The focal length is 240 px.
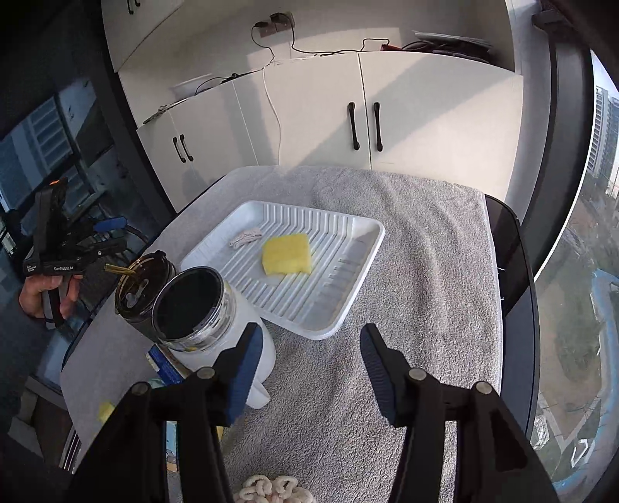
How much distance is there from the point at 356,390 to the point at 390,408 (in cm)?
16.0

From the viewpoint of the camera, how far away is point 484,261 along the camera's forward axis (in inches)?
10.87

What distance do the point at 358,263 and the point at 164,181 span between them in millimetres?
1240

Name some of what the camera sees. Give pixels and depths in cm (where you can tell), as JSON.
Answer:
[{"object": "small grey knitted roll", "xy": [246, 236], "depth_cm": 38.3}, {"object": "cream fluffy puff", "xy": [271, 488]}, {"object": "yellow sponge", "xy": [287, 255], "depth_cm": 31.7}, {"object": "glass lid", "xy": [193, 305]}, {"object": "gold clasp", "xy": [120, 269], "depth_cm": 18.6}, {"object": "blue-and-yellow packet", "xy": [164, 364], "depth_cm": 20.4}]

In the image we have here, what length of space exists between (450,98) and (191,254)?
611 millimetres

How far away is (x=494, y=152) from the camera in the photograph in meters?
0.380

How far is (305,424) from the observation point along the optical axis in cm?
19.5

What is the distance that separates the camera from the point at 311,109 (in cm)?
52.3

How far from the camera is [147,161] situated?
985mm

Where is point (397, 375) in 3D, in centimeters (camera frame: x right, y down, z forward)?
(3.2, 3.9, 7.7)

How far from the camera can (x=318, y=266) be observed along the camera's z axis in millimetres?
329

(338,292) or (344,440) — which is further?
(338,292)

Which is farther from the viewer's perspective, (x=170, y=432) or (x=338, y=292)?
(x=338, y=292)

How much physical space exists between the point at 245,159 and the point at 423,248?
68.4cm

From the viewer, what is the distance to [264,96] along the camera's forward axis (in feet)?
1.748

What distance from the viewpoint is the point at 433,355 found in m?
0.213

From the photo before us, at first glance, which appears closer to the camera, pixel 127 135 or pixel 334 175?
pixel 334 175

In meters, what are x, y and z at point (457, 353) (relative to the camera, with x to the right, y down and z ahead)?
(0.158, 0.091, 0.207)
